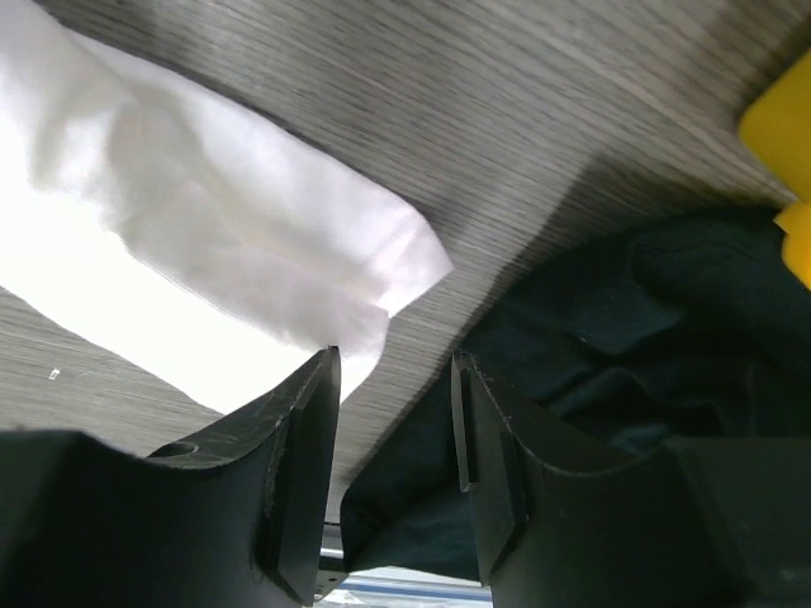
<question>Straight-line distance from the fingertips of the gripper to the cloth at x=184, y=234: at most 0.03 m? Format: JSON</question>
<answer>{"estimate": false}</answer>
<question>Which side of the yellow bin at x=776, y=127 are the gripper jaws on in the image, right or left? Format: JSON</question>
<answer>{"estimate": "left"}</answer>
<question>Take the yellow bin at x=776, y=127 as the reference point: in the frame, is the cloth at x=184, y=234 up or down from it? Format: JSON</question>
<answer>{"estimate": "down"}</answer>
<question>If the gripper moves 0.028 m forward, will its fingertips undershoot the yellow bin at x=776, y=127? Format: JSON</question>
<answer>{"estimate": true}</answer>
